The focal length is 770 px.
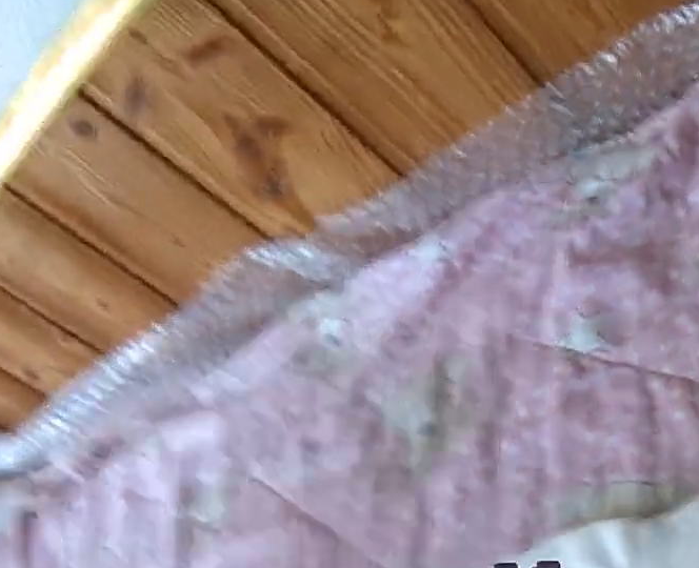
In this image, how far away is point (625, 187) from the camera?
13.21 inches

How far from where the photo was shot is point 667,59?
1.072 ft

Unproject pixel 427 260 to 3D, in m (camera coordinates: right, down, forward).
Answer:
(0.040, -0.012, 0.404)

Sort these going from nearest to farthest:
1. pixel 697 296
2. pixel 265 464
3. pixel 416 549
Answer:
1. pixel 697 296
2. pixel 416 549
3. pixel 265 464

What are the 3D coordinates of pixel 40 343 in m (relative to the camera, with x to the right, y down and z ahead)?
(-0.232, 0.036, 0.554)

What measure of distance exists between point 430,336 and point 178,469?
0.722 ft

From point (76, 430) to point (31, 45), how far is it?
30.0cm

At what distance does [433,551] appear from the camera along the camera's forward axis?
316mm

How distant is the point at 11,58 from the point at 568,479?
351 millimetres

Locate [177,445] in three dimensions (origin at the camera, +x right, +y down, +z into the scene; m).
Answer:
(-0.120, 0.106, 0.524)

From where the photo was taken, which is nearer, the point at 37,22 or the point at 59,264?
the point at 37,22

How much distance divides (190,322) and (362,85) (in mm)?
192

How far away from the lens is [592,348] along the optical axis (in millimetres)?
313

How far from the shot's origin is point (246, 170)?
0.425m

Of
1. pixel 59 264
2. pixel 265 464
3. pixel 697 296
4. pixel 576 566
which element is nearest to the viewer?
pixel 576 566

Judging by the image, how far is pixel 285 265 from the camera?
1.496 ft

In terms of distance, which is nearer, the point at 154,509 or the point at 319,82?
the point at 319,82

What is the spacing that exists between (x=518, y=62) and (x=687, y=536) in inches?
8.98

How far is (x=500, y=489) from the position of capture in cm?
30.8

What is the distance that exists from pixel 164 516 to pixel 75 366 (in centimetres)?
14.3

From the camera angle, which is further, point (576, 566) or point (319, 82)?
point (319, 82)

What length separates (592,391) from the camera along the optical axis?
30.0cm

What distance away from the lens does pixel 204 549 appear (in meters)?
0.449
